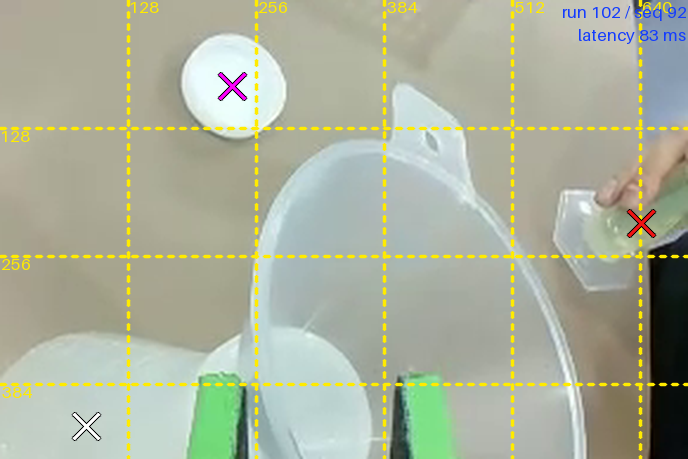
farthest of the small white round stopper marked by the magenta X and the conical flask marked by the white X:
the small white round stopper
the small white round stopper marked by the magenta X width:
5.3 cm
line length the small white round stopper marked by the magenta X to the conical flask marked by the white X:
18.2 cm
